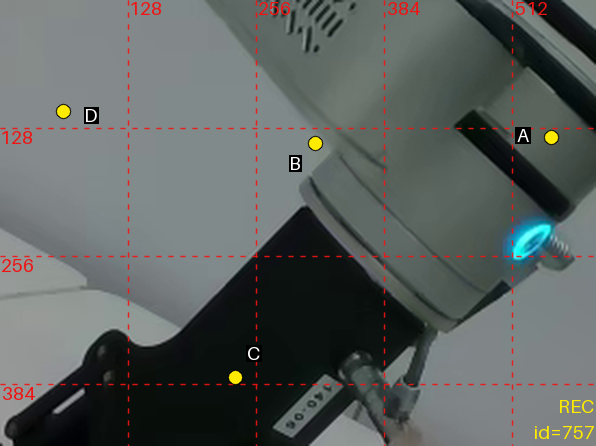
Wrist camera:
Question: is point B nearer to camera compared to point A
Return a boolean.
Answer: False

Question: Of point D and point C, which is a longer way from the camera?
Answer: point D

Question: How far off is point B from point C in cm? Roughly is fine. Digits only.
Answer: 51

